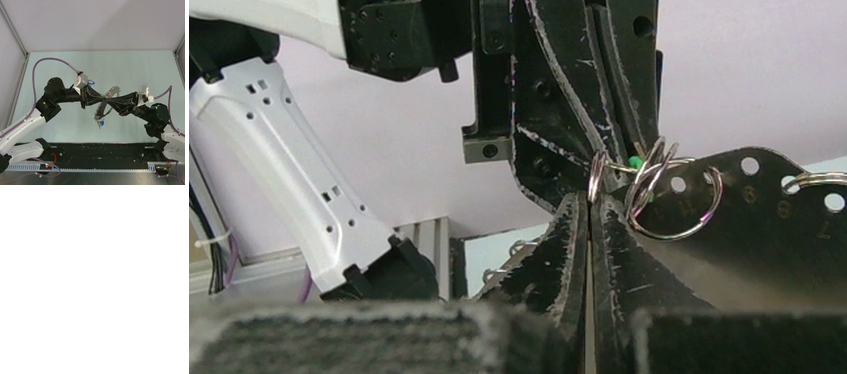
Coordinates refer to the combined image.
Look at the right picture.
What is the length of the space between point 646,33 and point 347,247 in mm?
367

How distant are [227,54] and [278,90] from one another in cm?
4.5

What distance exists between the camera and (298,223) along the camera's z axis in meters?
0.487

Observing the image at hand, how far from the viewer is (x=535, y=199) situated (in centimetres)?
20.9

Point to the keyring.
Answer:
[845, 179]

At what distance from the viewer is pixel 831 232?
0.147 meters

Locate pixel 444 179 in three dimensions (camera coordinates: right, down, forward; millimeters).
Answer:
(-102, -13, 833)

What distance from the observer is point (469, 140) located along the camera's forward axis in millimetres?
224

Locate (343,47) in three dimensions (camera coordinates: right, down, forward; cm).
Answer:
(-10.5, -8.6, 35.5)

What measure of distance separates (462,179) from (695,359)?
2.652 feet

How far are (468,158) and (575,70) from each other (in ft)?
0.221

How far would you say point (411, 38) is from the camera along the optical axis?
0.318 meters

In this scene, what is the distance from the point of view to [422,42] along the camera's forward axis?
31.3 centimetres

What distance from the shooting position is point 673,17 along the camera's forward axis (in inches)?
29.68

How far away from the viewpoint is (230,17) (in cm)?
40.8

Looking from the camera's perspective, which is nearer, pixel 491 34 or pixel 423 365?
pixel 423 365

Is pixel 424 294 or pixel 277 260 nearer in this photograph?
pixel 424 294

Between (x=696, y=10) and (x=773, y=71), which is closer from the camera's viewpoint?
(x=696, y=10)
